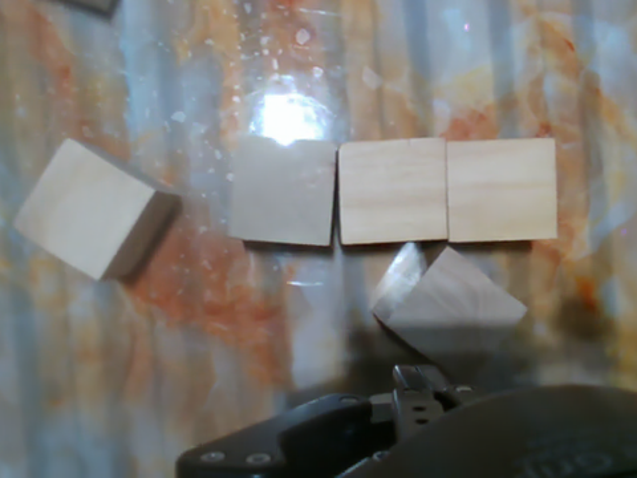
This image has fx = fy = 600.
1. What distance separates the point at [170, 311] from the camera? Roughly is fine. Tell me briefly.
The point at [170, 311] sits about 33cm away.
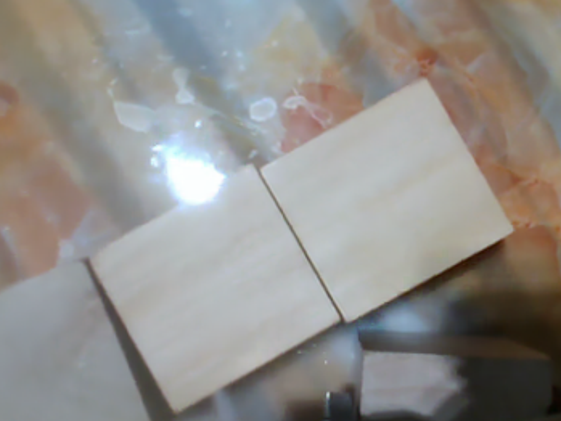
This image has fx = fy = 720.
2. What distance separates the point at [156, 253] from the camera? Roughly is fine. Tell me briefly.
The point at [156, 253] sits about 19cm away.
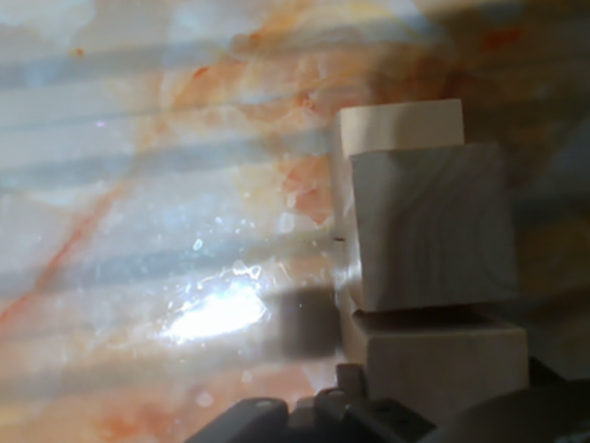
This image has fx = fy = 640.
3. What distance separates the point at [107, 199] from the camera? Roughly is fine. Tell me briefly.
The point at [107, 199] sits about 29cm away.
